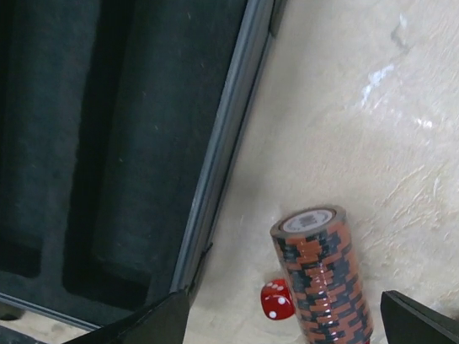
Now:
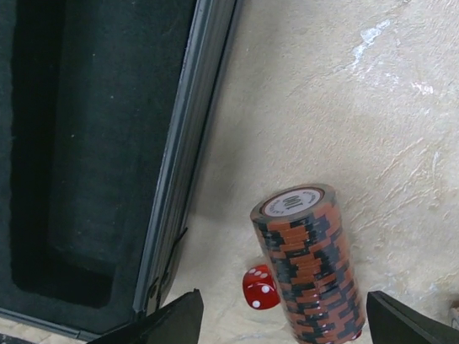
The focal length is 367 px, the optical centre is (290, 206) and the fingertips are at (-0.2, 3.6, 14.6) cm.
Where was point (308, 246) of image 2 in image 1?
[321, 259]
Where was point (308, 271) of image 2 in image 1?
[321, 282]
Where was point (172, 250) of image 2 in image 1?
[199, 262]
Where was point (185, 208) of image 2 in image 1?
[212, 225]
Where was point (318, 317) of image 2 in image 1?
[329, 325]
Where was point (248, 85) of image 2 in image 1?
[271, 119]
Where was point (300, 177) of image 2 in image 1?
[314, 199]
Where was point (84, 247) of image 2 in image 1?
[122, 258]
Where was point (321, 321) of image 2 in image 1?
[332, 329]
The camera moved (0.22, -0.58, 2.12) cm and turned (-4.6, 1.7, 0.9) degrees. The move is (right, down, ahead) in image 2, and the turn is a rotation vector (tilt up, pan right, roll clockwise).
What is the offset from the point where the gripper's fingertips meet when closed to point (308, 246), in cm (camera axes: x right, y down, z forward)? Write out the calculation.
Match in image 1: (321, 259)
Lens distortion: small
With the camera's turn undone = (321, 259) rotated by (4.6, -1.7, -0.9) degrees = (310, 229)
Shift in y = 229 - 246 = -17 px
Pixels from centre = 229 - 206 = 23 px
Depth = (focal length * move down - pixels from centre * move ahead) / shift = (367 * (-0.58) - 23 * 2.12) / (-17) = (-212.86 - 48.76) / (-17) = -261.62 / (-17) = 15.4 cm
Right of the camera = (x - centre x) * depth / focal length = (308 - 290) * 15.4 / 367 = 0.8 cm
Down from the camera = (y - centre y) * depth / focal length = (246 - 206) * 15.4 / 367 = 1.7 cm
From the fingertips = (right, down, depth) - fingertips = (0.8, 1.7, 15.4) - (-0.2, 3.6, 14.6) = (1.0, -1.9, 0.8) cm
Would the fingertips close on that exact spot? no
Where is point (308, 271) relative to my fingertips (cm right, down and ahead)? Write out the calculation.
Match in image 1: (321, 282)
Lens distortion: small
With the camera's turn undone = (321, 282) rotated by (4.6, -1.7, -0.9) degrees = (311, 251)
Shift in y = 251 - 271 = -20 px
Pixels from centre = 251 - 206 = 45 px
Depth = (focal length * move down - pixels from centre * move ahead) / shift = (367 * (-0.58) - 45 * 2.12) / (-20) = (-212.86 - 95.4) / (-20) = -308.26 / (-20) = 15.4 cm
Right of the camera = (x - centre x) * depth / focal length = (308 - 290) * 15.4 / 367 = 0.8 cm
Down from the camera = (y - centre y) * depth / focal length = (271 - 206) * 15.4 / 367 = 2.7 cm
From the fingertips = (right, down, depth) - fingertips = (0.8, 2.7, 15.4) - (-0.2, 3.6, 14.6) = (1.0, -0.9, 0.8) cm
Would the fingertips close on that exact spot? maybe
